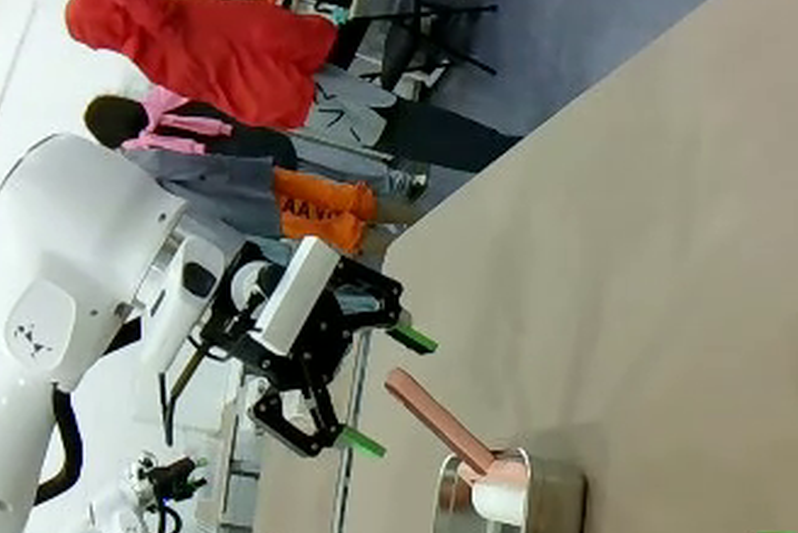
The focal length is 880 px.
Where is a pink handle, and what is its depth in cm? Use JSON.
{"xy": [407, 390], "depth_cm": 66.7}
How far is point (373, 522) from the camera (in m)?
1.119
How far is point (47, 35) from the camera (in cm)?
453.3
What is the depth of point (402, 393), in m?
0.667
